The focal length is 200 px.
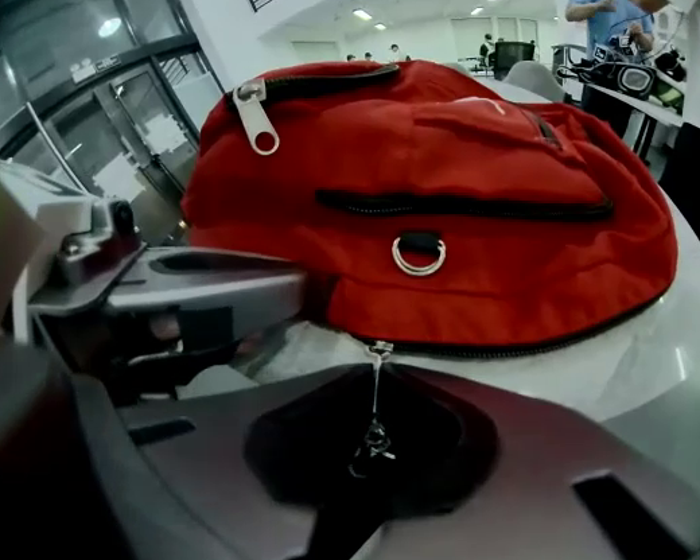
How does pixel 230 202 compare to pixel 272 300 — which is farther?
pixel 230 202

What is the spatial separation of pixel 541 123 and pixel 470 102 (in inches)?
2.43

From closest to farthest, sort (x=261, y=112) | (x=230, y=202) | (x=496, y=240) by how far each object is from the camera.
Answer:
(x=261, y=112) → (x=496, y=240) → (x=230, y=202)

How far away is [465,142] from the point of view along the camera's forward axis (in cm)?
8.8

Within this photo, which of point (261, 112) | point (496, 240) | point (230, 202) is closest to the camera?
point (261, 112)

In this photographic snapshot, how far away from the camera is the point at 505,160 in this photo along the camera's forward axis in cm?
8.4

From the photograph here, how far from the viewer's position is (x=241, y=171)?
104mm

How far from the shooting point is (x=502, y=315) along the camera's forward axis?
3.53 inches

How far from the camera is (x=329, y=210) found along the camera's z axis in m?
0.116

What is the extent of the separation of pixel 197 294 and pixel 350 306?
3.11 inches

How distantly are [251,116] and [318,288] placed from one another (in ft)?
0.338

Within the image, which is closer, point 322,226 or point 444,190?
point 444,190

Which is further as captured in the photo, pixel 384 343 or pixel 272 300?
pixel 384 343

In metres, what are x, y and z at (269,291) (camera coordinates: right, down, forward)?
(-0.040, 0.006, 0.101)

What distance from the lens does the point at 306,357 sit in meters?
0.132

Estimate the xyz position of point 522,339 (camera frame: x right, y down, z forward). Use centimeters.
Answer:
(8.7, 3.3, 8.1)

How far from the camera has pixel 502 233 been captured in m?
0.100

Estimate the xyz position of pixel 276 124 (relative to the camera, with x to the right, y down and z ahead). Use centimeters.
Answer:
(-4.0, -7.9, 8.7)

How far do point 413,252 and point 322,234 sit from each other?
5.7 cm

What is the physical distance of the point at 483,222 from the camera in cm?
10.4

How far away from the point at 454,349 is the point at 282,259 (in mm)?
115

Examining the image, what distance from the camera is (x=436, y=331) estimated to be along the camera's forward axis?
3.96 inches

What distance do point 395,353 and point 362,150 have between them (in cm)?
12.1
